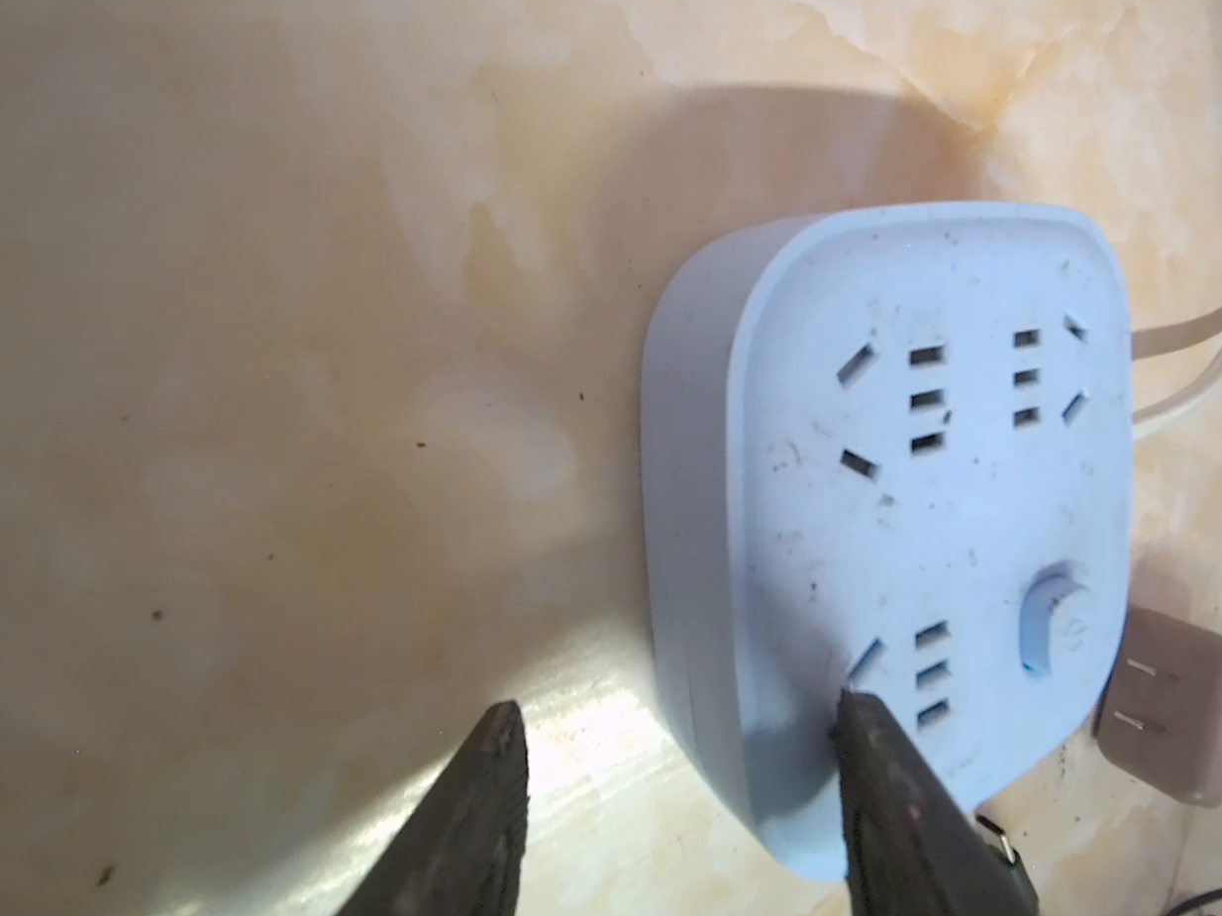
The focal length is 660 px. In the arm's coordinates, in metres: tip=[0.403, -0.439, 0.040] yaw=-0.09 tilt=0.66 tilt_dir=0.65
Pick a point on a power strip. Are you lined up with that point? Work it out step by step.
Power strip: pixel (919, 521)
Going straight down, the gripper lands at: (607, 681)
Gap right in the image ~ 0.040 m
Gap up in the image ~ 0.029 m
Image right, in the arm's axes = (cos(yaw), sin(yaw)) = (cos(-0.09), sin(-0.09)) = (0.996, -0.090)
Image up, in the arm's axes = (-sin(yaw), cos(yaw)) = (0.090, 0.996)
Move = gap right * image right + gap up * image up = 0.040 * (0.996, -0.090) + 0.029 * (0.090, 0.996) = (0.042, 0.025) m
New position = tip + move = (0.403, -0.439) + (0.042, 0.025) = (0.445, -0.414) m
Distance to move = sqrt(0.042**2 + 0.025**2) = 0.049 m
Lined up (within 0.02 m)? 0.049 >= 0.02, so no
